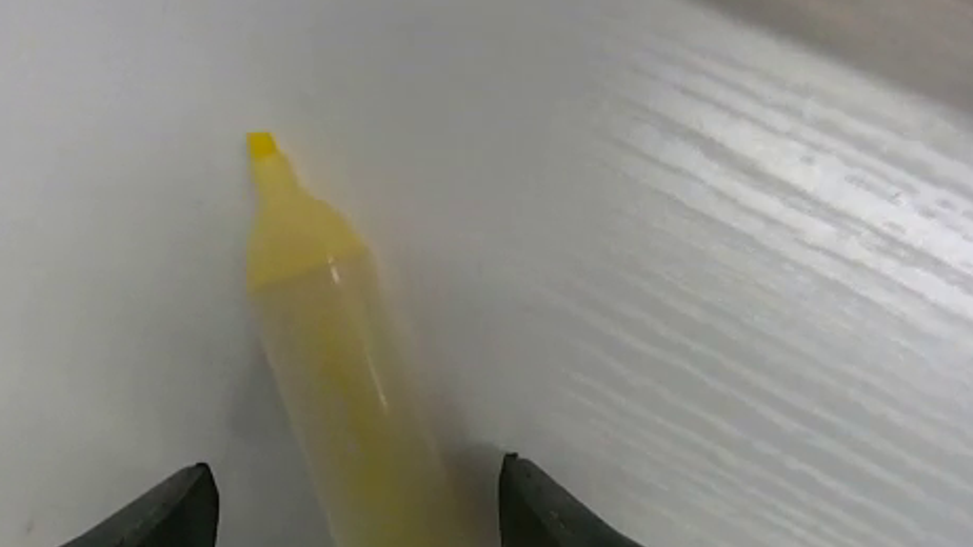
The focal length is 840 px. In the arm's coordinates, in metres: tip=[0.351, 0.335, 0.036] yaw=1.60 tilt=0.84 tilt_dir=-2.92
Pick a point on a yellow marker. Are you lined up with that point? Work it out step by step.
Yellow marker: pixel (384, 484)
Spot straight below the gripper: (356, 481)
Offset right in the image ≈ 0.006 m
Offset up in the image ≈ 0.000 m
Image right, in the arm's axes = (cos(yaw), sin(yaw)) = (cos(1.60), sin(1.60)) = (-0.029, 1.000)
Image up, in the arm's axes = (-sin(yaw), cos(yaw)) = (-1.000, -0.029)
Move = offset right * image right + offset up * image up = 0.006 * (-0.029, 1.000) + 0.000 * (-1.000, -0.029) = (0.000, 0.006) m
Target = tip + move = (0.351, 0.335) + (0.000, 0.006) = (0.351, 0.341) m
Length of the move = sqrt(0.000^2 + 0.006^2) = 0.006 m
Lined up (within 0.02 m)? 0.006 < 0.02, so yes
